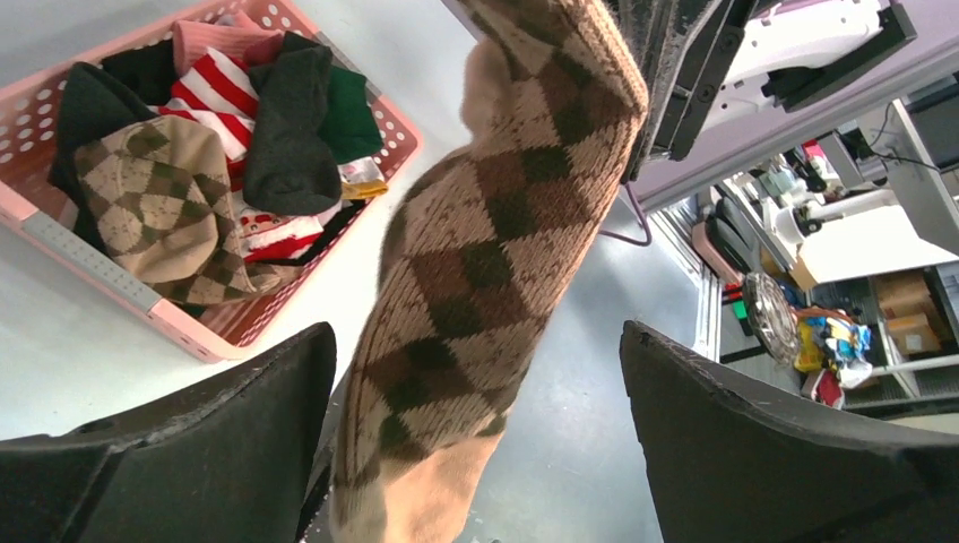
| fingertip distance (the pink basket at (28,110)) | 35.2 cm |
